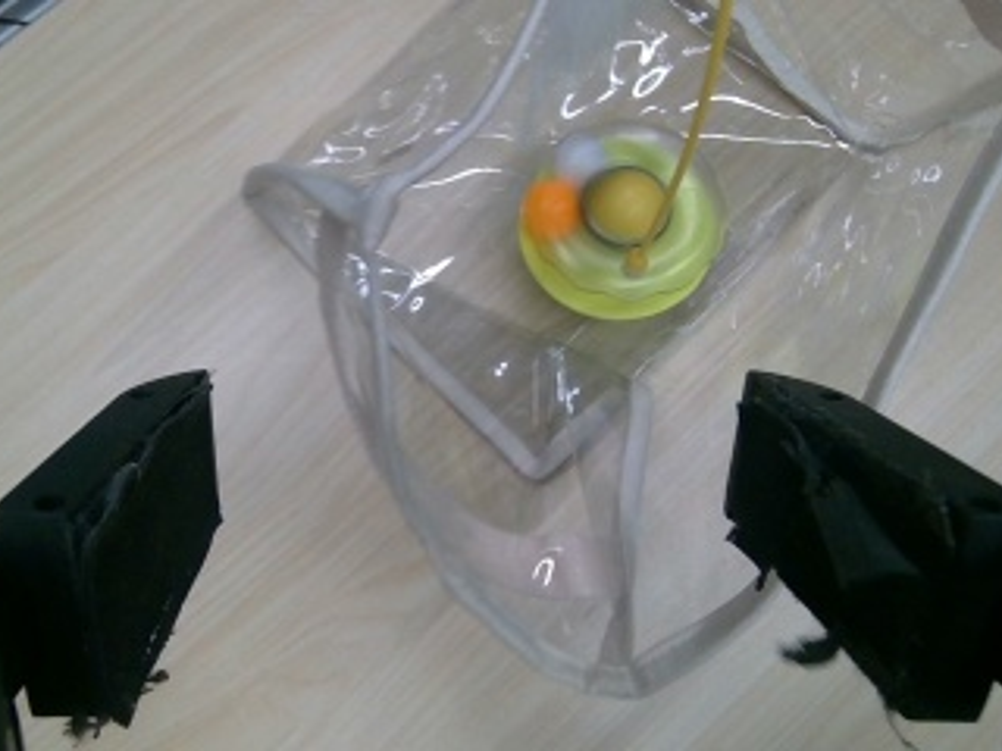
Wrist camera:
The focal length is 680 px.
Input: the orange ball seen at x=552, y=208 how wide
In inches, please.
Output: 1.0in.
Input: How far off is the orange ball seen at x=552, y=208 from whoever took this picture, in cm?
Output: 30.3cm.
